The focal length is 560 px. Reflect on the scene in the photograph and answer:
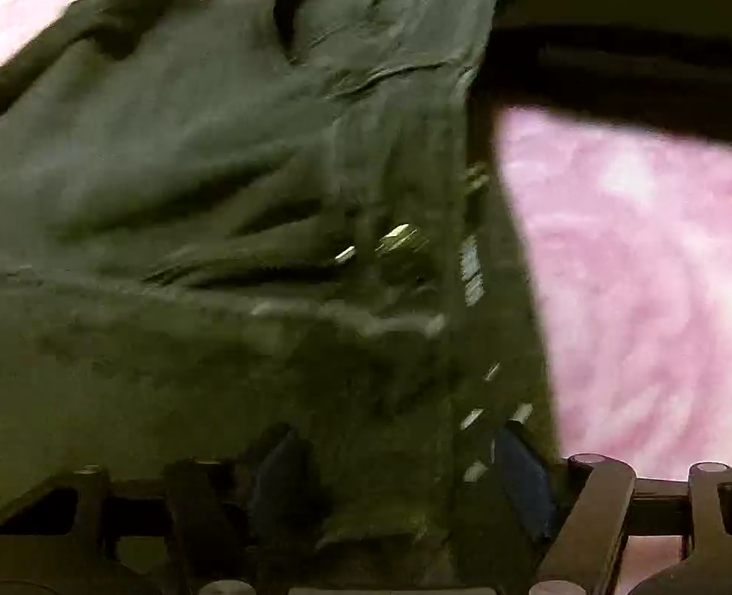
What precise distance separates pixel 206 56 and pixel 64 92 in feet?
0.372

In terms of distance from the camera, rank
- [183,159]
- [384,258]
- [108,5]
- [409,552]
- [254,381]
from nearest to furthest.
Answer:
1. [409,552]
2. [254,381]
3. [384,258]
4. [183,159]
5. [108,5]

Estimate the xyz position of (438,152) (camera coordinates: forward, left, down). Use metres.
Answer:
(0.193, -0.025, -0.052)

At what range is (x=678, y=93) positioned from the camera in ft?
0.636

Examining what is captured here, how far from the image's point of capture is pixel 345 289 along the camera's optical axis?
0.174 m

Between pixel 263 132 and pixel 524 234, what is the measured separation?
4.35 inches

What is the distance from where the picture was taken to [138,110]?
256mm

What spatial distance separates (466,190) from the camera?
192mm

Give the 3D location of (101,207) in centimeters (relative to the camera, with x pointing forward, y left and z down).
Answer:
(22.1, 11.5, -3.9)

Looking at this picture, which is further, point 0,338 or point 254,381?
point 0,338

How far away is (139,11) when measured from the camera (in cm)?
29.5

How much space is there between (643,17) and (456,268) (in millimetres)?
137

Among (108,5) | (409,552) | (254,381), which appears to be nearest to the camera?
(409,552)

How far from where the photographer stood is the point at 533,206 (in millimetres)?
206

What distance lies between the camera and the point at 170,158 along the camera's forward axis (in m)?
0.222

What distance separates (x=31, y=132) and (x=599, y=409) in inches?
13.00

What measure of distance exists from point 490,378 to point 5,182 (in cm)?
27.2

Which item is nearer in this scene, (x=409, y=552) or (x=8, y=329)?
(x=409, y=552)

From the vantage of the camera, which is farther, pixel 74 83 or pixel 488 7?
pixel 74 83

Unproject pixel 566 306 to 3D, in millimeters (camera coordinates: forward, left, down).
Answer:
(184, -69, 3)

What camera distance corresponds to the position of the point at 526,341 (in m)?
0.169

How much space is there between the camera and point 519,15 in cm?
20.7

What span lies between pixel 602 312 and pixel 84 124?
0.897 feet
